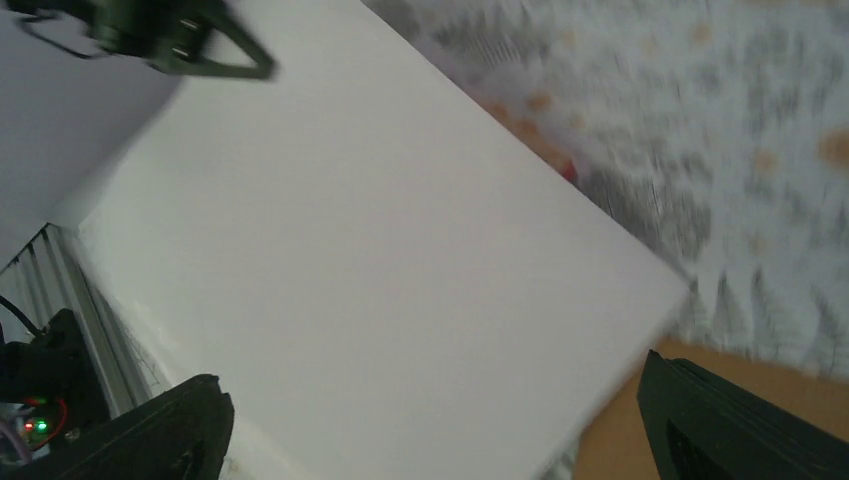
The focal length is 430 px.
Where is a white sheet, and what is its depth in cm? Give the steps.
Position in the image: (348, 257)
Edge pixels: (162, 116), (553, 453)
Apparent span = sqrt((553 - 162)**2 + (453 - 116)**2) = 516 px
Real span ~ 40.8 cm
Depth = focal length * real span / apparent span = 430 * 40.8 / 516 = 34.0 cm
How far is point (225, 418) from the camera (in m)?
0.094
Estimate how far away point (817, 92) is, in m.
0.319
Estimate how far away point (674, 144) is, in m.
0.345
